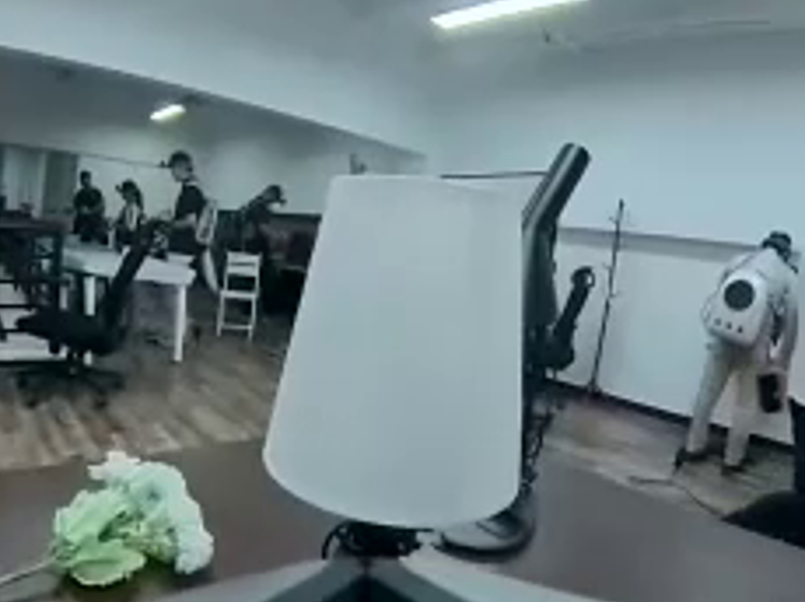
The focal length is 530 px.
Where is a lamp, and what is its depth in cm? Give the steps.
Location: (404, 341)
Edges: (387, 524), (412, 175)
Span in the image = sqrt((412 - 387)^2 + (524 - 175)^2) = 350 px
Actual span ≈ 17.1 cm
Depth = focal length * actual span / span in the image = 530 * 17.1 / 350 = 25.9 cm
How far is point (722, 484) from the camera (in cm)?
253.5
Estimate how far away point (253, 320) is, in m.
5.297
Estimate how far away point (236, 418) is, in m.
2.951
